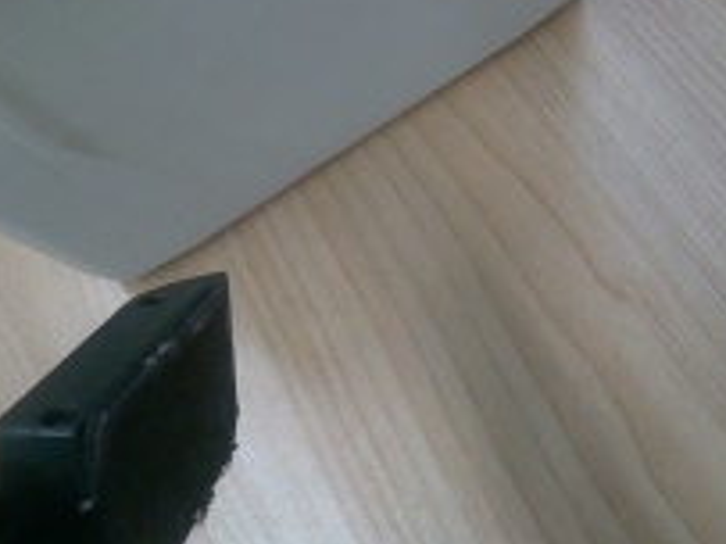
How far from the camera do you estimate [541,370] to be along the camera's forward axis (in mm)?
182

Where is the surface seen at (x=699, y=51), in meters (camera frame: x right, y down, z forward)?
(0.088, -0.058, 0.197)

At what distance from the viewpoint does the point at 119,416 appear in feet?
0.236

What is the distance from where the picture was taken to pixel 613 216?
0.189 metres

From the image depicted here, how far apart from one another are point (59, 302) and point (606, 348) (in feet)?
0.476

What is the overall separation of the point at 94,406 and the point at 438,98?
159mm

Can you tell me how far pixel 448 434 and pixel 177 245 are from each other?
0.083 metres

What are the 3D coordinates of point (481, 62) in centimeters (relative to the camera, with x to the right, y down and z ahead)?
(3.3, -5.7, 21.1)

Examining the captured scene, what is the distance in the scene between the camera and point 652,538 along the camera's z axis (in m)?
0.165

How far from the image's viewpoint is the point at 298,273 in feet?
0.670

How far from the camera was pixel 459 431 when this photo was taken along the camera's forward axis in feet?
0.597

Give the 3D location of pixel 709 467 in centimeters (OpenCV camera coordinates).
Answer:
(7.8, 4.4, 16.6)

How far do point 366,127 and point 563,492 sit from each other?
4.03 inches

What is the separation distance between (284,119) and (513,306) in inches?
2.75

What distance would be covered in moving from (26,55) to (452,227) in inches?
4.16

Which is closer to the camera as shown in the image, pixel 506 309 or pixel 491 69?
pixel 506 309

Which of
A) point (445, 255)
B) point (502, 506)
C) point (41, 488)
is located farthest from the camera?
point (445, 255)

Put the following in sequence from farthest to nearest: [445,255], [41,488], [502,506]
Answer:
[445,255] > [502,506] > [41,488]

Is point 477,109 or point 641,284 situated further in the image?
point 477,109

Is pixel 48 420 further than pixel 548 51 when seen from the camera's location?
No

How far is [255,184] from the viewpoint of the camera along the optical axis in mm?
196

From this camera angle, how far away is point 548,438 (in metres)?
0.177

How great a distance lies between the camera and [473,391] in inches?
7.25
